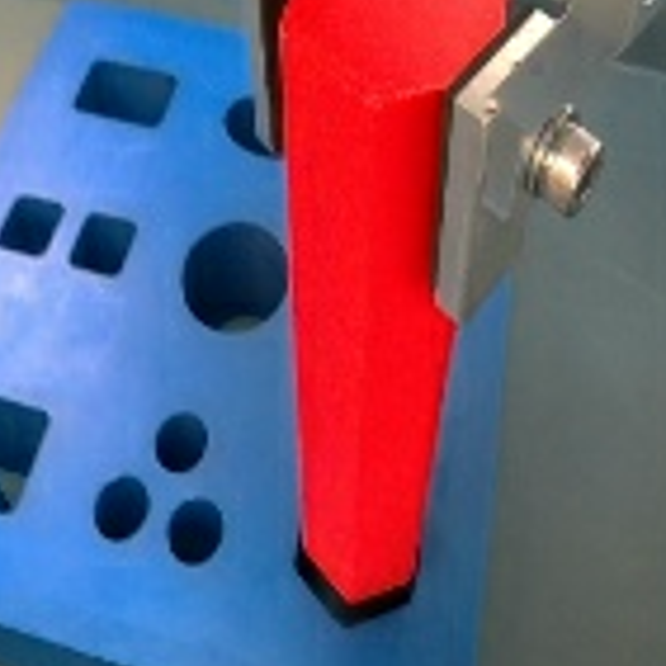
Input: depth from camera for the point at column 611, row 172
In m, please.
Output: About 0.40 metres from the camera.
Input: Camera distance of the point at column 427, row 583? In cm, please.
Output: It's about 24 centimetres away.
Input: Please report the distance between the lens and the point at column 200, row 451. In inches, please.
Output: About 11 inches from the camera.
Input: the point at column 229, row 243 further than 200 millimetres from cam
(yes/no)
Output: yes
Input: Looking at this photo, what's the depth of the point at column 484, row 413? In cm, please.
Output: Looks like 27 centimetres.
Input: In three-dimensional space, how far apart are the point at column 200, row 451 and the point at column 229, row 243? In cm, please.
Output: ~7 centimetres
